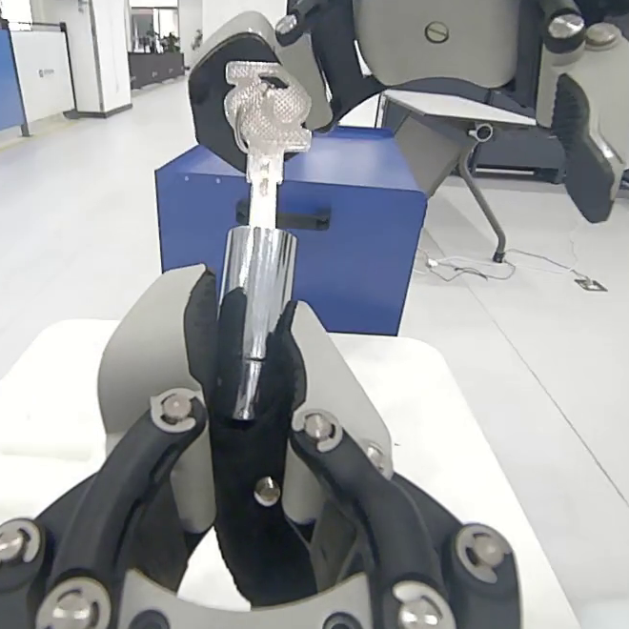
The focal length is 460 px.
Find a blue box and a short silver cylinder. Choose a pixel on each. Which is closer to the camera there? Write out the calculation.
Blue box: at (350, 201), depth: about 66.1 cm
Short silver cylinder: at (257, 253), depth: about 12.4 cm
Depths: 12.4 < 66.1
Closer to the camera: short silver cylinder
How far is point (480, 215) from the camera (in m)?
3.115
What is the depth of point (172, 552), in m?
0.085
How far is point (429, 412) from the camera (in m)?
0.560
